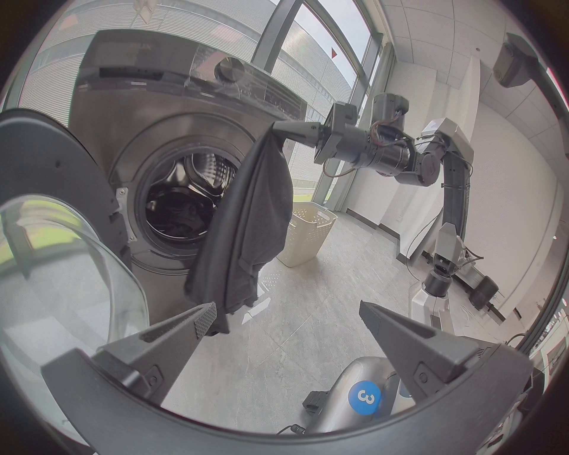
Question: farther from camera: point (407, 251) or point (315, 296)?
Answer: I think point (407, 251).

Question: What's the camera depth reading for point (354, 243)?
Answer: 5.4 ft.

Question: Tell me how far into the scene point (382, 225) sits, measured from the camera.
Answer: Somewhere near 7.7 ft.

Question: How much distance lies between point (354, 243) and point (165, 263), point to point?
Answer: approx 5.6 ft

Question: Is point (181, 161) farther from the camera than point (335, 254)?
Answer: no

